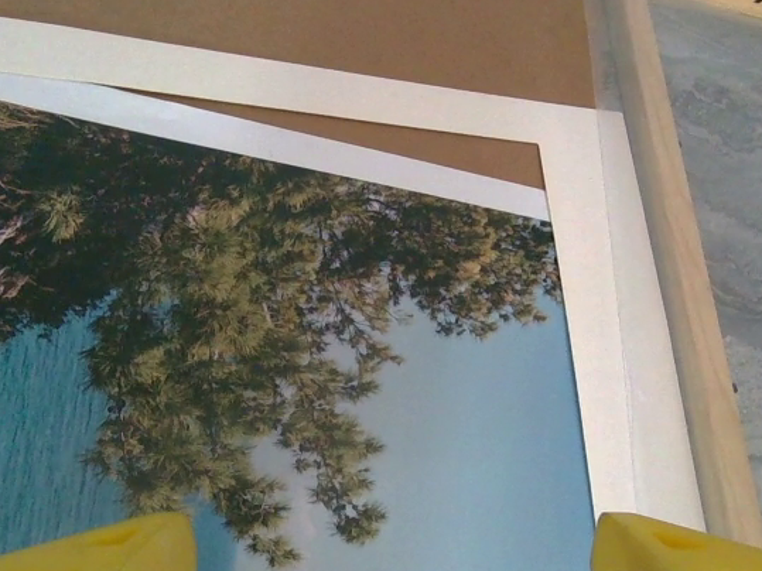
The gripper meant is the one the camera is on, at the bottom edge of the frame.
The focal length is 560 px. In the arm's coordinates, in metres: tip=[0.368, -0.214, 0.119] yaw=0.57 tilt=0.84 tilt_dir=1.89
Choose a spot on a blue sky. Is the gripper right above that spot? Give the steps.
Blue sky: at (393, 561)
Going straight down, the gripper lands at: (316, 544)
Error right in the picture: about 0.026 m
Error up in the picture: about -0.005 m
Picture right, in the arm's axes = (cos(yaw), sin(yaw)) = (cos(0.57), sin(0.57)) = (0.842, 0.540)
Picture up, in the arm's axes = (-sin(yaw), cos(yaw)) = (-0.540, 0.842)
Move = error right * picture right + error up * picture up = 0.026 * (0.842, 0.540) + (-0.005) * (-0.540, 0.842) = (0.025, 0.010) m
Target = tip + move = (0.368, -0.214) + (0.025, 0.010) = (0.393, -0.204) m
Distance to move = sqrt(0.025^2 + 0.010^2) = 0.027 m
Lined up (within 0.02 m)? 0.027 >= 0.02, so no
